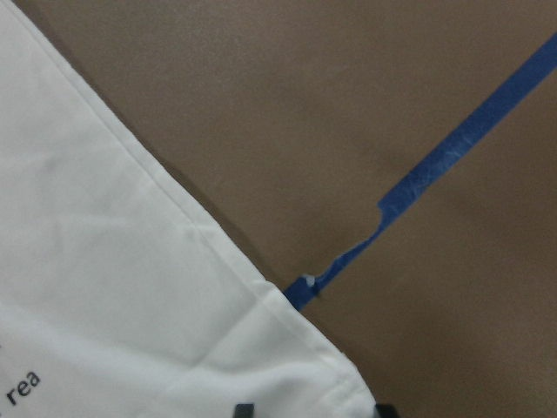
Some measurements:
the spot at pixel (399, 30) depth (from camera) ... 6.8 inches
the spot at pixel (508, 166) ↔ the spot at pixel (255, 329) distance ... 4.7 inches
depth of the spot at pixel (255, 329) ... 6.4 inches
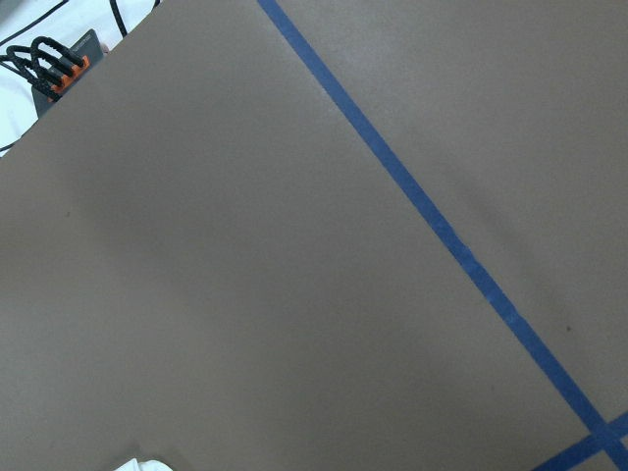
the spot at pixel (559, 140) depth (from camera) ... 10.4 inches
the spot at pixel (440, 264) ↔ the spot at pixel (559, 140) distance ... 3.9 inches
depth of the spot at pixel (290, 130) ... 12.2 inches
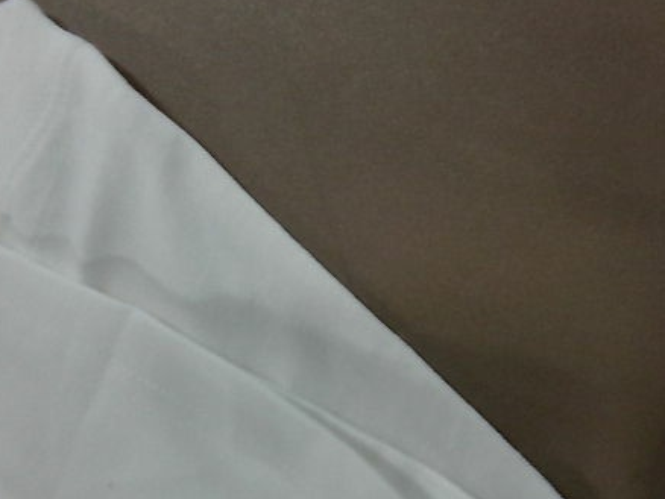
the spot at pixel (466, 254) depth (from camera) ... 6.4 inches
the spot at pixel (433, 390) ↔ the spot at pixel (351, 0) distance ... 3.8 inches
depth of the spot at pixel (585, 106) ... 6.0 inches
